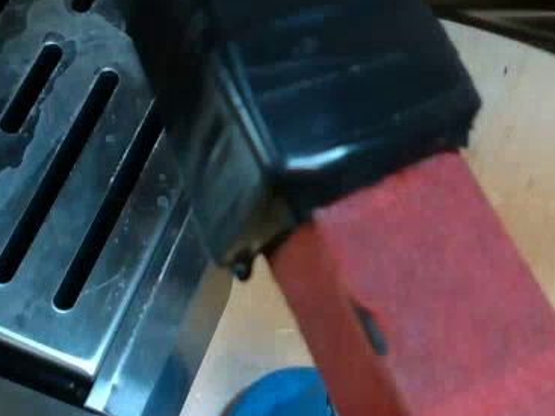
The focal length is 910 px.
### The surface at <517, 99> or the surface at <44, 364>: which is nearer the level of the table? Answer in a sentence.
Of the surface at <517, 99> and the surface at <44, 364>, the surface at <517, 99> is lower.

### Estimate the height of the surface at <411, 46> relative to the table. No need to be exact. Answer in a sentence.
The surface at <411, 46> is 19 cm above the table.

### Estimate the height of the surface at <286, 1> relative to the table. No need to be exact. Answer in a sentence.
The surface at <286, 1> is 19 cm above the table.

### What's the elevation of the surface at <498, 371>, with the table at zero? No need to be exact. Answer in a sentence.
Measured up from the table, the surface at <498, 371> is at 19 cm.

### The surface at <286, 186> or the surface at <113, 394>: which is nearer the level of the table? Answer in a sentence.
The one that's lower is the surface at <113, 394>.

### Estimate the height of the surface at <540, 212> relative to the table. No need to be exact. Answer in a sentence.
Relative to the table, the height of the surface at <540, 212> is 0 cm.

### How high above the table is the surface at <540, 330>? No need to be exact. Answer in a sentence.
The surface at <540, 330> is 19 cm above the table.

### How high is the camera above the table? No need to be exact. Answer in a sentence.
The lens's height over the table is 27 cm.

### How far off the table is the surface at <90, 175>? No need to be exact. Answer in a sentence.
Relative to the table, the height of the surface at <90, 175> is 6 cm.

